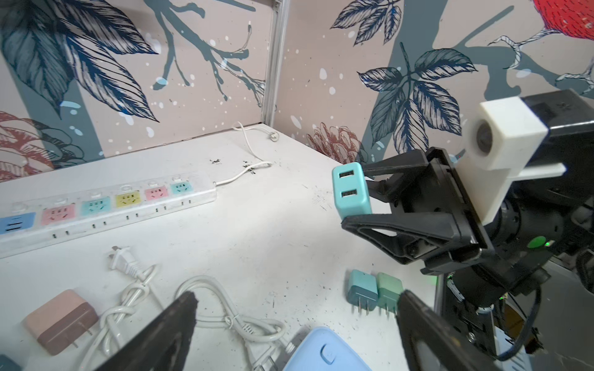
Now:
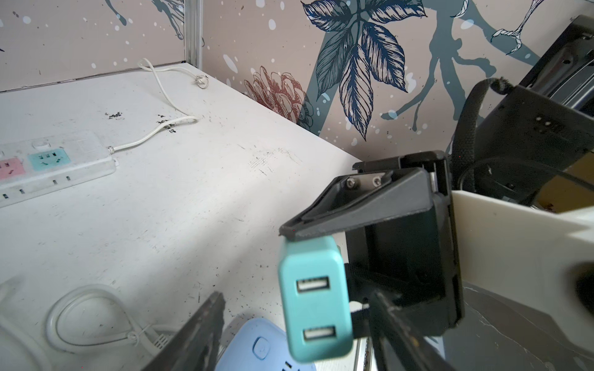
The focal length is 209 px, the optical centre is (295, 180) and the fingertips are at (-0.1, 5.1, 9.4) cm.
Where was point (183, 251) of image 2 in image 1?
[261, 264]
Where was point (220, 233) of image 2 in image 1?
[289, 254]
